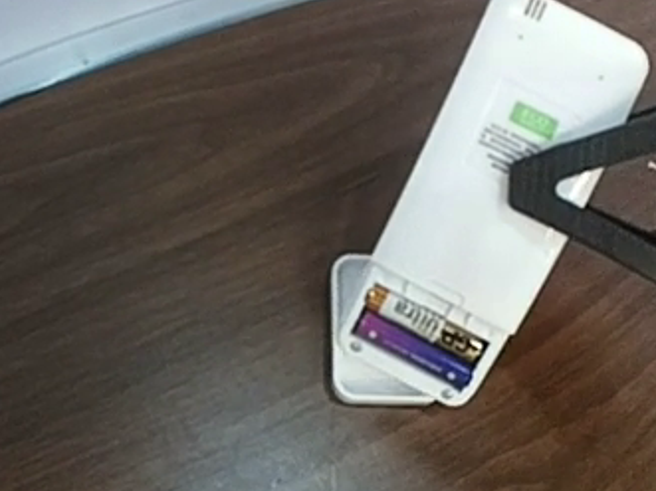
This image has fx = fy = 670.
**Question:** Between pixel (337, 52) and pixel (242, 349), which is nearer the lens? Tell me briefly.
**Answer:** Between pixel (242, 349) and pixel (337, 52), the lens is nearest to pixel (242, 349).

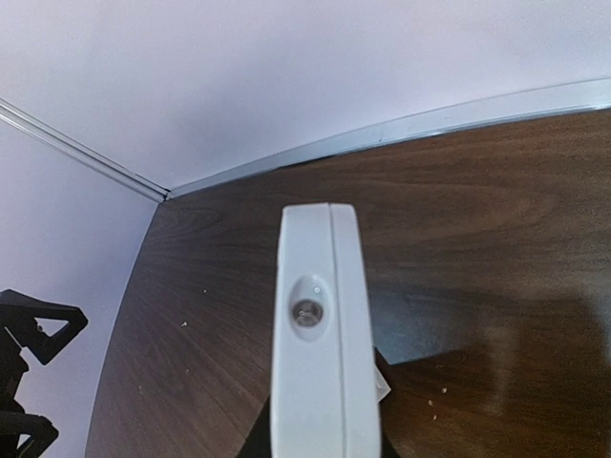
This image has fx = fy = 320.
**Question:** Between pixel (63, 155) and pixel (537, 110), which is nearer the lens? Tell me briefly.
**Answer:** Between pixel (537, 110) and pixel (63, 155), the lens is nearest to pixel (537, 110).

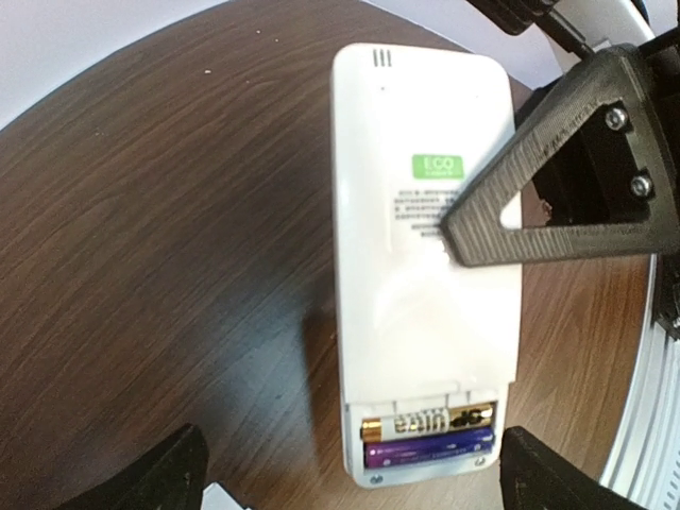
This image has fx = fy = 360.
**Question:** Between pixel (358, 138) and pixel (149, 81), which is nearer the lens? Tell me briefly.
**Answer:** Between pixel (149, 81) and pixel (358, 138), the lens is nearest to pixel (358, 138).

